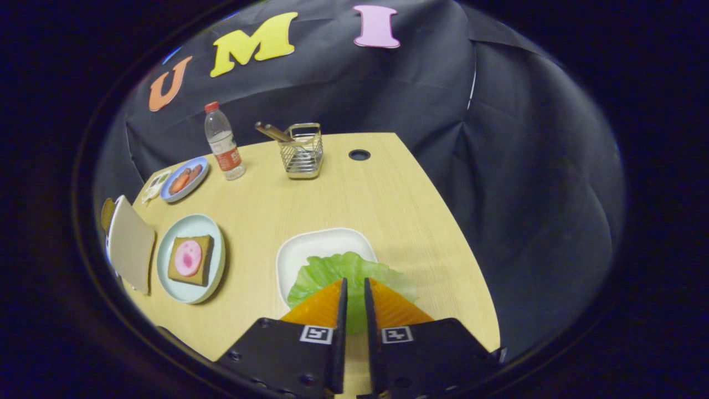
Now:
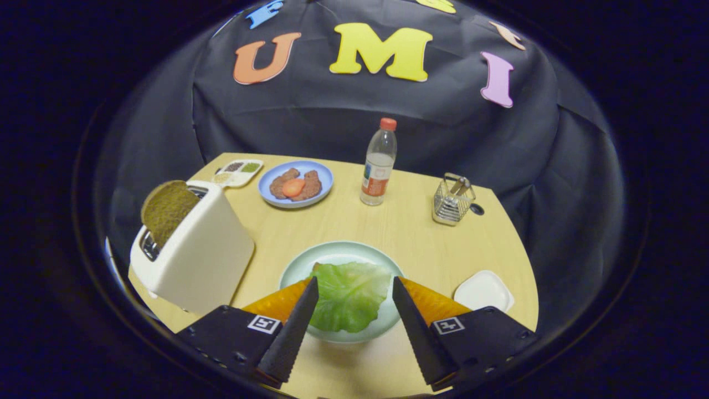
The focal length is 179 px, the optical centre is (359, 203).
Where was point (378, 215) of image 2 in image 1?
[235, 187]
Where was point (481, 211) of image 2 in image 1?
[366, 157]
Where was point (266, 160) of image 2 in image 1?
[173, 168]
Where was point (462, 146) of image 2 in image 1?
[350, 98]
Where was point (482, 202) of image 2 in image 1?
[371, 146]
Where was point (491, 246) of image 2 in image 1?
[370, 194]
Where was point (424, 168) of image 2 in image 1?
hidden
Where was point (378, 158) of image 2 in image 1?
[212, 135]
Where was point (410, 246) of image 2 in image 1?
[250, 209]
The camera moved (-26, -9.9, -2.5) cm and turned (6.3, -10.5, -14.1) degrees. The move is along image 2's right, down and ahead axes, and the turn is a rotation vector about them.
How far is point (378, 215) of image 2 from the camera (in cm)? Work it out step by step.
Same point in image 1: (235, 187)
Lens distortion: too large to triangulate
Estimated depth ≈ 42.2 cm
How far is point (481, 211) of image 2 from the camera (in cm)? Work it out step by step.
Same point in image 1: (366, 157)
Lens distortion: too large to triangulate
Estimated depth ≈ 46.6 cm
